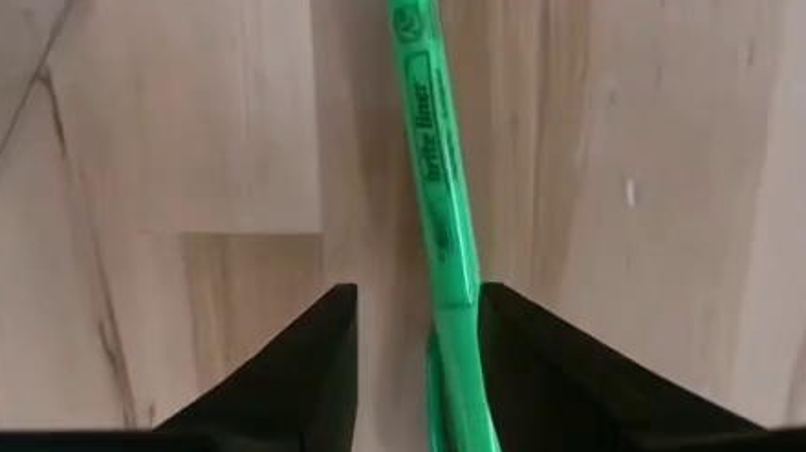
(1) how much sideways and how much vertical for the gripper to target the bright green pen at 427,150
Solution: Right: 0.1 centimeters; up: 2.5 centimeters.
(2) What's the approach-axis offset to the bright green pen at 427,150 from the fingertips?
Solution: Approx. 1.6 centimeters.
